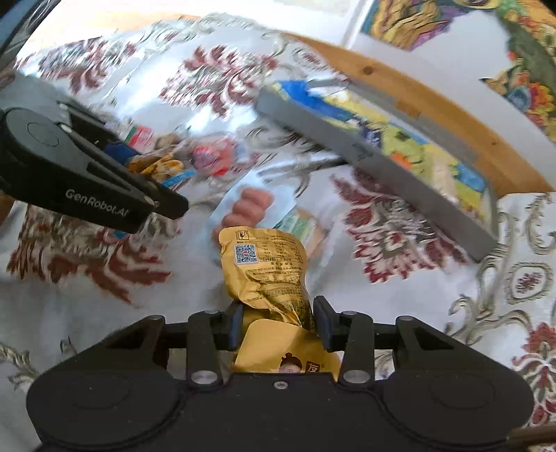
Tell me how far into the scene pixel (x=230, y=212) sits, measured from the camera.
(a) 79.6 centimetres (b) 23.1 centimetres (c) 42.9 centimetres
(b)

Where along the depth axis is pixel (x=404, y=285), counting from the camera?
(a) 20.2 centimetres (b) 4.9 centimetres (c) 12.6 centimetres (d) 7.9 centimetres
(a)

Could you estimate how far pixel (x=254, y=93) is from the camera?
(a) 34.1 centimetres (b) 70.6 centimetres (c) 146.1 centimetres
(a)

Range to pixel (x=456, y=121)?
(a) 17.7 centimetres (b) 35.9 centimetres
(b)

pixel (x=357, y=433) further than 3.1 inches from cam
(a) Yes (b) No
(b)

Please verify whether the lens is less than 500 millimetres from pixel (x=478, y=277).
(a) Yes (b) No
(a)

